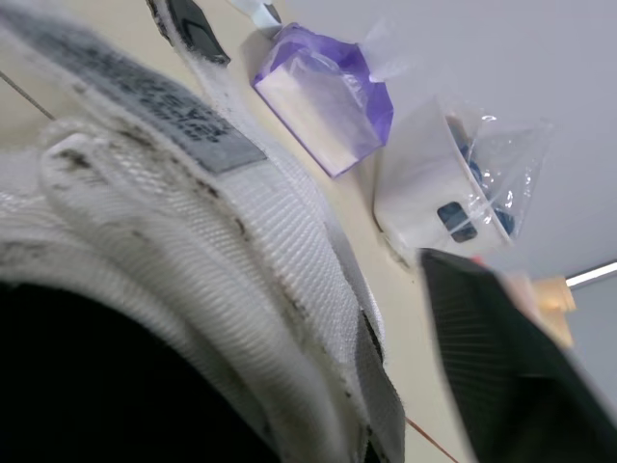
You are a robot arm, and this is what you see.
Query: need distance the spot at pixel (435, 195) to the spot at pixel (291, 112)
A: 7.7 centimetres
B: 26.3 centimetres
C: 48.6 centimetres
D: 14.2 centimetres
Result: D: 14.2 centimetres
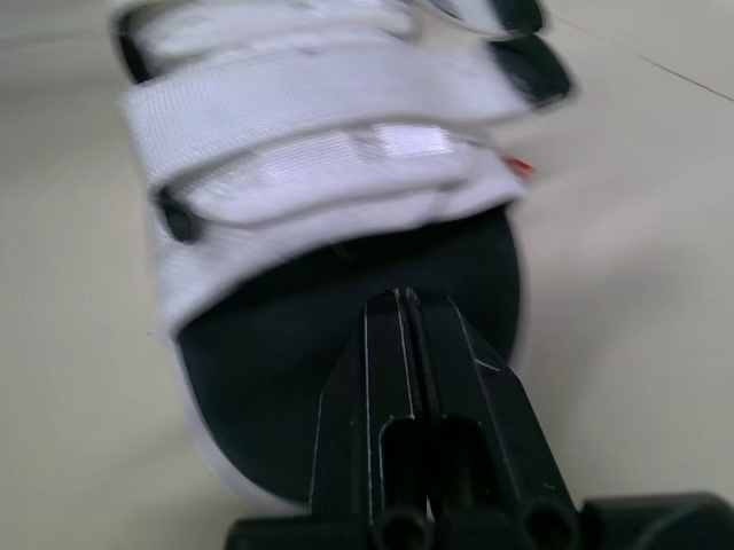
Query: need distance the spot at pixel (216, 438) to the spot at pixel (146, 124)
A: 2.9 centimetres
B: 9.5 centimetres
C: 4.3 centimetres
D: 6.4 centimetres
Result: D: 6.4 centimetres
